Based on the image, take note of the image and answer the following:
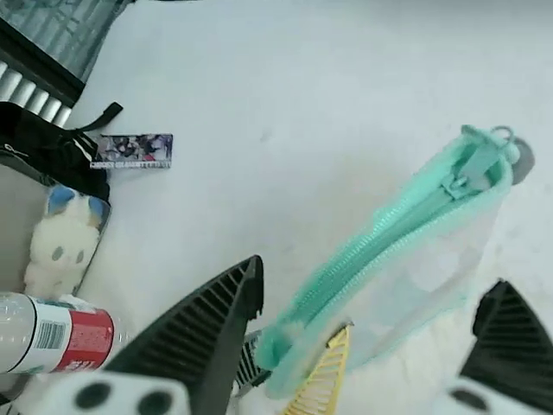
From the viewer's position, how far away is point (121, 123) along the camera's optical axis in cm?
57.1

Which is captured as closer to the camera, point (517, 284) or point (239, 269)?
point (239, 269)

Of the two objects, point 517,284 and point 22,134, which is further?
point 22,134

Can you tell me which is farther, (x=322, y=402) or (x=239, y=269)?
(x=322, y=402)

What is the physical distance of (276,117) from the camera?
0.47m

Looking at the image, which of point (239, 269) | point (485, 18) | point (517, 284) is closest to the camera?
point (239, 269)

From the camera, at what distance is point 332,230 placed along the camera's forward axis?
388 millimetres

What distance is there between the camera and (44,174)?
428mm

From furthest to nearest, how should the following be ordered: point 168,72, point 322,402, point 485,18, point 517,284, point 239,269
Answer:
point 168,72 → point 485,18 → point 517,284 → point 322,402 → point 239,269

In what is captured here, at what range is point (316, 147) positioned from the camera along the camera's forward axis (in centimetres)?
43.1

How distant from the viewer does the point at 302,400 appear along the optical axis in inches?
7.52

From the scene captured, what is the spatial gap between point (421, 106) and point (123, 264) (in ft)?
1.26

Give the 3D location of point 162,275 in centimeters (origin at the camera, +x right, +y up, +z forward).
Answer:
(-14.1, -7.7, 44.6)

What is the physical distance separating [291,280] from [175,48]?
0.41 metres

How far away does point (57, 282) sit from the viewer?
0.44 metres

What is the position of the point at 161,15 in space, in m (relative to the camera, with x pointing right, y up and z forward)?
(-0.201, 0.309, 0.628)

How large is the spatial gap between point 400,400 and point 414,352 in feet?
0.13

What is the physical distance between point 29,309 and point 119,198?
0.21 m

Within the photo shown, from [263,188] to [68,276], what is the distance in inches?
9.73

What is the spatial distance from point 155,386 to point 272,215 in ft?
1.14

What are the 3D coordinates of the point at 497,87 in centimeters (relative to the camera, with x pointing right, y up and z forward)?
(20.3, 11.6, 37.7)

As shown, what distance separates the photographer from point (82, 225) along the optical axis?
462mm

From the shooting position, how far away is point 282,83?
1.580 feet
